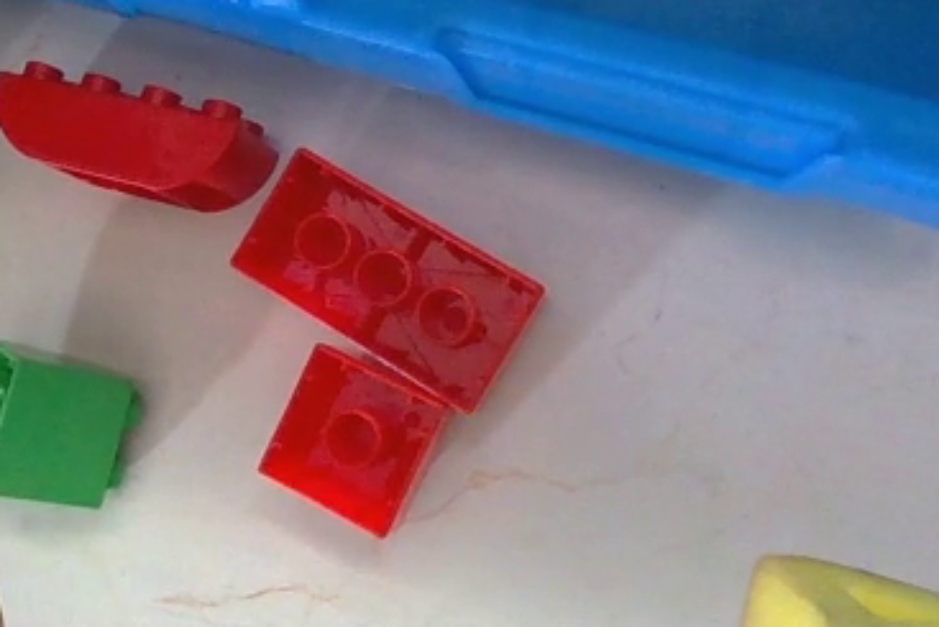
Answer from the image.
If this photo were flipped upside down, would the long red brick at 385,275 appear above the small red brick at 354,438? -> no
Suppose the robot picks up the long red brick at 385,275, then the curved red brick at 129,131. Which way does its hand move between the picks, left or right? -> left
If this photo were turned upside down, which would then appear higher in it: the green cube at 52,423 or the long red brick at 385,275? -> the green cube
If the arm reached for the image centre instead of the green cube at 52,423, which way would it be off from the green cube at 52,423, right or left? -> right
In the camera view, does sliding the long red brick at 385,275 toward the curved red brick at 129,131 mean moving it right or left? -> left
In a mirror-image copy of this picture, where would the green cube at 52,423 be relative to the small red brick at 354,438: right or left? -> right
